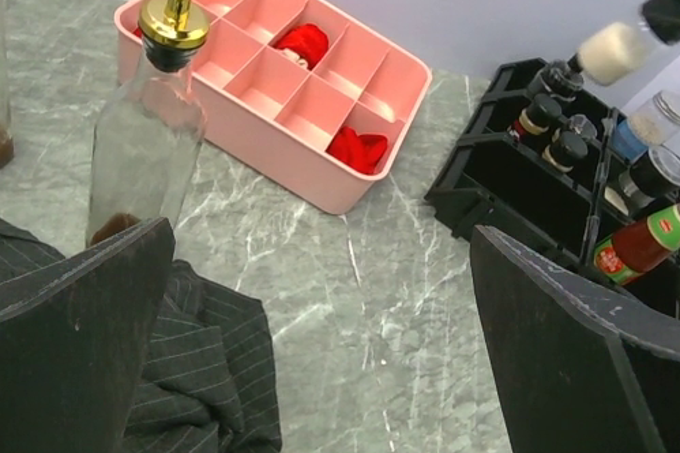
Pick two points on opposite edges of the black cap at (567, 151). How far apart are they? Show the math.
Physical size ≈ 4.1 cm
Opposite edges: (557, 162), (581, 137)
Apparent size = √((581 − 557)² + (162 − 137)²) = 35 px
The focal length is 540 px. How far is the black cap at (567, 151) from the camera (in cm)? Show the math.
Depth = focal length × physical size / apparent size = 540 × 4.1 / 35 = 63.3 cm
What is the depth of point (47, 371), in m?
0.087
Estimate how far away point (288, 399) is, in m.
0.438
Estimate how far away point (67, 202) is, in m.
0.465
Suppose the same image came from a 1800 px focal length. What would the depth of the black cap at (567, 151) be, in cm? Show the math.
Depth = focal length × physical size / apparent size = 1800 × 4.1 / 35 = 210.9 cm
